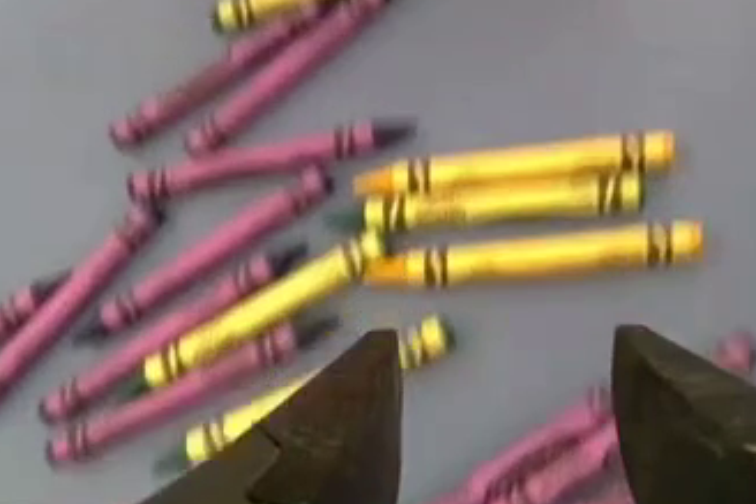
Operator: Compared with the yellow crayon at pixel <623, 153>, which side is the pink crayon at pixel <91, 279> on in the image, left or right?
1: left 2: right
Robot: 1
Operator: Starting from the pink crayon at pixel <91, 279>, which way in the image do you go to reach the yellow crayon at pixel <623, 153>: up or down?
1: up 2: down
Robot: 1
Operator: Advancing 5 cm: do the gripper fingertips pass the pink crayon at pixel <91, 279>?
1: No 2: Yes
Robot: 1
